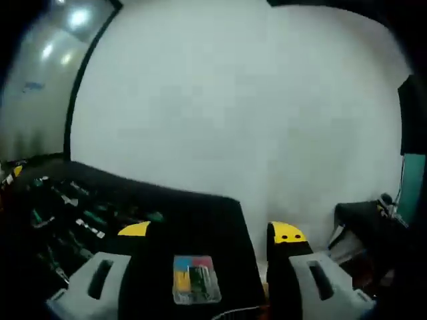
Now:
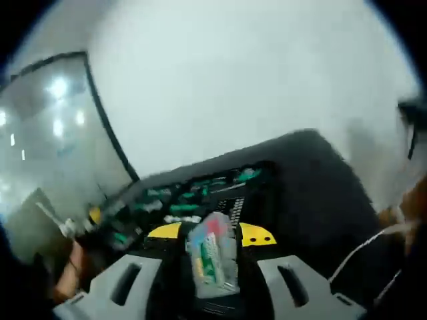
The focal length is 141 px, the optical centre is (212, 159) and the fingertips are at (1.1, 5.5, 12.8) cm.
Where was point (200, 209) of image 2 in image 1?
[107, 227]
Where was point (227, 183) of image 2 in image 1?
[135, 215]
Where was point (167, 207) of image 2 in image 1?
[81, 209]
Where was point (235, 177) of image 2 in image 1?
[146, 213]
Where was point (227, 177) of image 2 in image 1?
[138, 209]
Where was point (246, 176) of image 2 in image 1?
[154, 217]
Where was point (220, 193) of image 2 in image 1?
[127, 221]
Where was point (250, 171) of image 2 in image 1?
[159, 215]
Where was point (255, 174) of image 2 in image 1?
[162, 219]
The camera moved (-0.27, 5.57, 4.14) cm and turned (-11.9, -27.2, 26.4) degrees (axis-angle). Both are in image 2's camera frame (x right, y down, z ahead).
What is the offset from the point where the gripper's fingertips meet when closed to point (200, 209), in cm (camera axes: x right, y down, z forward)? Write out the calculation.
Match in image 1: (107, 227)
Lens distortion: too large to triangulate
Depth by eye ≈ 29.0 cm
Right of the camera ≈ -2.7 cm
Down from the camera ≈ 10.7 cm
Offset = (right, down, depth) − fingertips = (-2.7, 10.7, 29.0) − (1.1, 5.5, 12.8) = (-3.8, 5.2, 16.2) cm
Would the fingertips close on that exact spot? no
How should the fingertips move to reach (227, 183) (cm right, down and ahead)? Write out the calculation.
Match in image 1: (135, 215)
Lens distortion: too large to triangulate
Depth by eye ≈ 34.6 cm
Right of the camera = (x − centre x) × depth / focal length = (227 − 212) × 34.6 / 141 = 3.7 cm
Down from the camera = (y − centre y) × depth / focal length = (183 − 159) × 34.6 / 141 = 5.9 cm
Offset = (right, down, depth) − fingertips = (3.7, 5.9, 34.6) − (1.1, 5.5, 12.8) = (2.6, 0.4, 21.8) cm
Would the fingertips close on that exact spot? no
